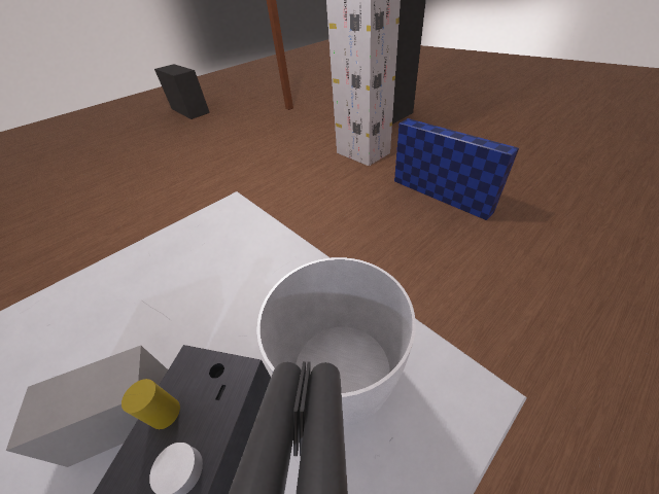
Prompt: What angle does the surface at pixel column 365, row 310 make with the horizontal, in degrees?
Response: 83

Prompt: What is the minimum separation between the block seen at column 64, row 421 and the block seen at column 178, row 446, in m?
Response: 0.006

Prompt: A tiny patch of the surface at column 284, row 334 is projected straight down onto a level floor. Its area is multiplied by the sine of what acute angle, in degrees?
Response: 7

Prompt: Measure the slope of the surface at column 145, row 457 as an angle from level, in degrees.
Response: 0

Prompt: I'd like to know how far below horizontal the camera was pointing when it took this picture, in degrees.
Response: 44

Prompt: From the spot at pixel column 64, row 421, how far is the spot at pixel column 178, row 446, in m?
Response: 0.109

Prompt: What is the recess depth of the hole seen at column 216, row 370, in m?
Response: 0.013

